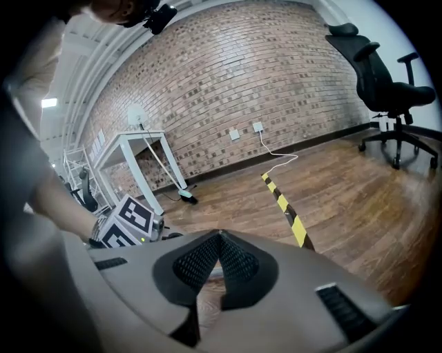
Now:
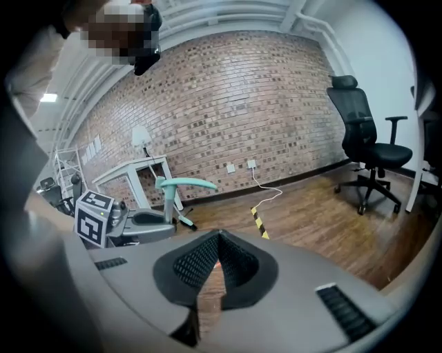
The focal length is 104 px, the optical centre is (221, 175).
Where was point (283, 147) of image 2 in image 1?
[292, 106]
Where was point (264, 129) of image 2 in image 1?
[266, 87]
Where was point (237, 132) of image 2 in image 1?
[237, 93]
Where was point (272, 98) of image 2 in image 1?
[270, 57]
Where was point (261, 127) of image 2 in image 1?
[263, 85]
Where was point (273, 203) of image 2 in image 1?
[289, 167]
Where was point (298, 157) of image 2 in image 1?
[311, 117]
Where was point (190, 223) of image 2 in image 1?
[191, 196]
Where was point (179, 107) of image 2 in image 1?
[172, 80]
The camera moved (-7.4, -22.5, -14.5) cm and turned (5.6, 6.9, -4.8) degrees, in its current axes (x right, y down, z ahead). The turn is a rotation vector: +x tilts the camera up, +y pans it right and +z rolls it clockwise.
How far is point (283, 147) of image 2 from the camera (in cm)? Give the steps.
In image 1: (292, 106)
Lens distortion: too large to triangulate
Estimated depth ≈ 112.4 cm
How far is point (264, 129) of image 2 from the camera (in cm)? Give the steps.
In image 1: (266, 87)
Lens distortion: too large to triangulate
Estimated depth ≈ 108.9 cm
